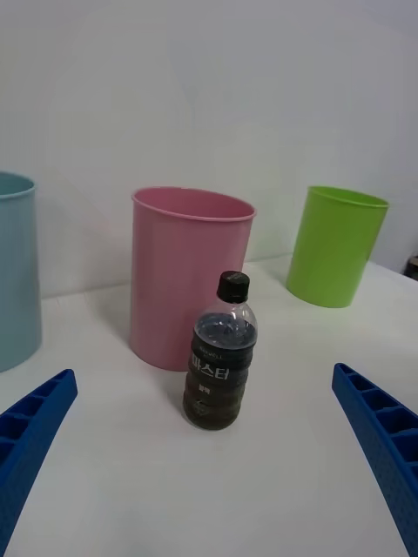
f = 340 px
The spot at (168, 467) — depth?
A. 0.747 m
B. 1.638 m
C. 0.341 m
C.
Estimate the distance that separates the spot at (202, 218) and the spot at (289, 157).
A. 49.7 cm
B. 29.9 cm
A.
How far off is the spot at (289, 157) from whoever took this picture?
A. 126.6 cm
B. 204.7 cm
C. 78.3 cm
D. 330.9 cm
C.
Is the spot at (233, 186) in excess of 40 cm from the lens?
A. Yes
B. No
A.
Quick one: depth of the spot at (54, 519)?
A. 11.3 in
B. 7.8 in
A.
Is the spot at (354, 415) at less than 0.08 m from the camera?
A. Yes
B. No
B.
